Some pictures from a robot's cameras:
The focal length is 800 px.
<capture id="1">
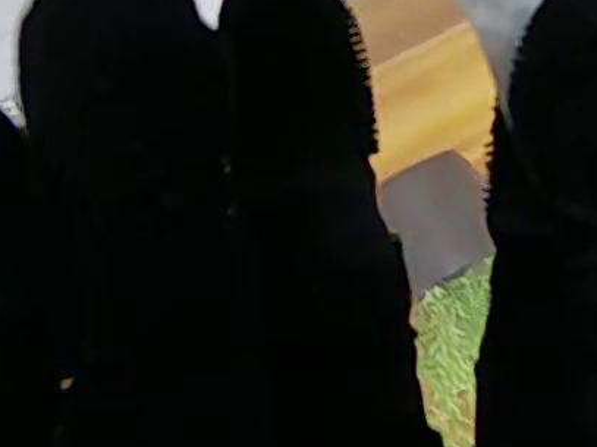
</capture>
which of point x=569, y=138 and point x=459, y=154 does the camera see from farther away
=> point x=459, y=154
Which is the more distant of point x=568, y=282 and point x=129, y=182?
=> point x=568, y=282
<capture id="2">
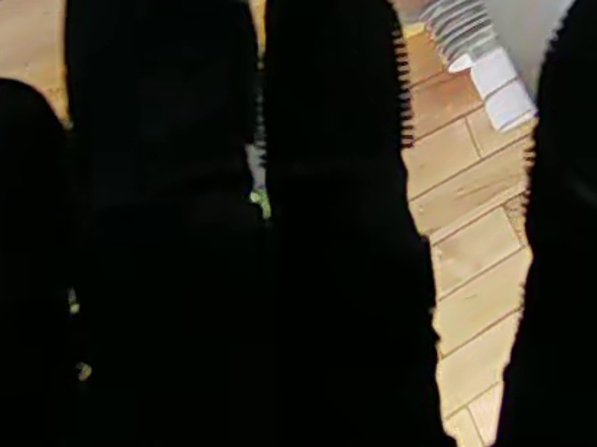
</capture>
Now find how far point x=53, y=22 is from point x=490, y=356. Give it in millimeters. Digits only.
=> 295
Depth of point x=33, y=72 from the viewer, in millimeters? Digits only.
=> 367
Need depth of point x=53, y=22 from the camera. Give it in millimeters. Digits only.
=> 367
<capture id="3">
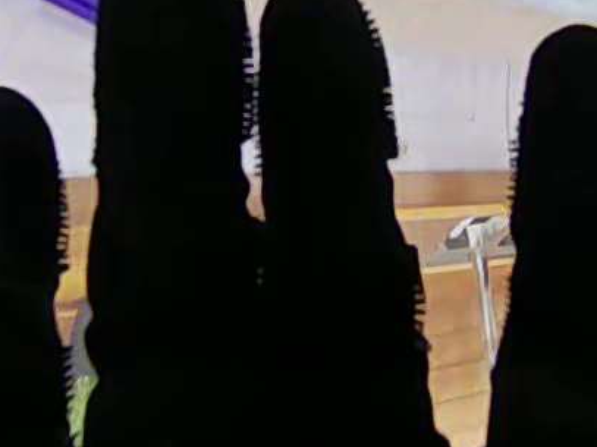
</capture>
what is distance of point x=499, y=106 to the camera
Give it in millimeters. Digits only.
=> 788
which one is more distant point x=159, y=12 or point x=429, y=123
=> point x=429, y=123
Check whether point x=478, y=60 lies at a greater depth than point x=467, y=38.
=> yes
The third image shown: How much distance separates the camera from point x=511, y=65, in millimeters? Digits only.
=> 776
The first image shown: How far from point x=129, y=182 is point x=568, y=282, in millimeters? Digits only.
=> 68
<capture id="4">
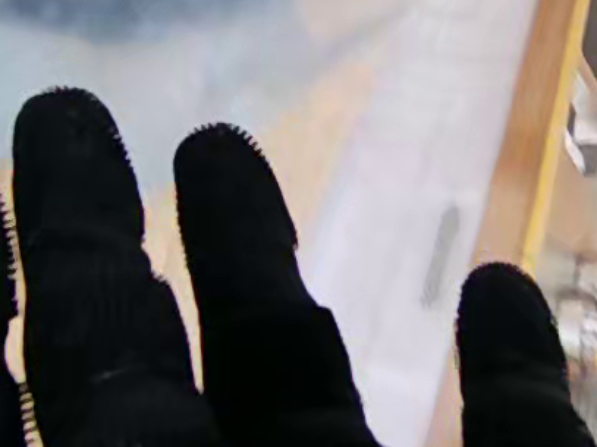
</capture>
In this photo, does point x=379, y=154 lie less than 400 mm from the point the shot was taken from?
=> no
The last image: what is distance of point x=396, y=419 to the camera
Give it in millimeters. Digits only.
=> 497
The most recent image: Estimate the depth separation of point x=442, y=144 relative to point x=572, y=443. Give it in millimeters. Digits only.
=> 488
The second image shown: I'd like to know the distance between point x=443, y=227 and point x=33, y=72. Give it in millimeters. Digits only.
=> 228
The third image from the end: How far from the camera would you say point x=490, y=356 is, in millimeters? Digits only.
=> 464
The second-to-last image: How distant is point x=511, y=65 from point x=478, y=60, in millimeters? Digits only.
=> 59
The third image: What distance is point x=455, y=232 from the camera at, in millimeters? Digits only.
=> 749
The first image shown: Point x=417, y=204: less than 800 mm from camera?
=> yes
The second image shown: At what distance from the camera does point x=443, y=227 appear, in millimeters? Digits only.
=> 444
